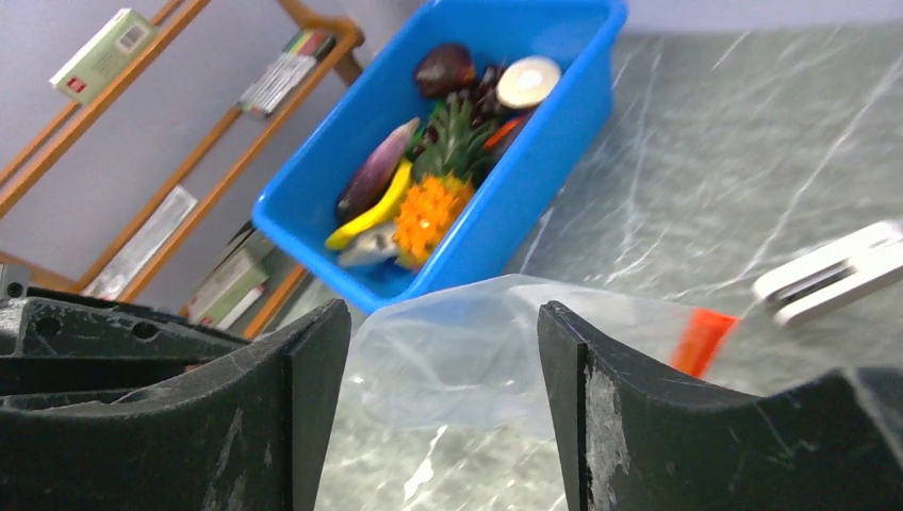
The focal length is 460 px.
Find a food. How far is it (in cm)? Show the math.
Position in the image: (365, 188)
Endpoints: (340, 222), (418, 119)
Span in pixels = sqrt((418 - 340)**2 + (222 - 119)**2) = 129 px
True span ~ 17.2 cm
Depth = focal length * true span / span in pixels = 460 * 17.2 / 129 = 61.3 cm
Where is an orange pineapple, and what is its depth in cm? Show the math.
Position in the image: (453, 164)
Endpoints: (405, 265), (470, 125)
Span in pixels = sqrt((470 - 405)**2 + (265 - 125)**2) = 154 px
True span ~ 16.7 cm
Depth = focal length * true span / span in pixels = 460 * 16.7 / 154 = 49.9 cm
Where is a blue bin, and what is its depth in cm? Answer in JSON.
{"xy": [509, 31], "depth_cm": 56.8}
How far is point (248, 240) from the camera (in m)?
0.67
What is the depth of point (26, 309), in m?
0.16
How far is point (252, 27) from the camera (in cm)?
70.1
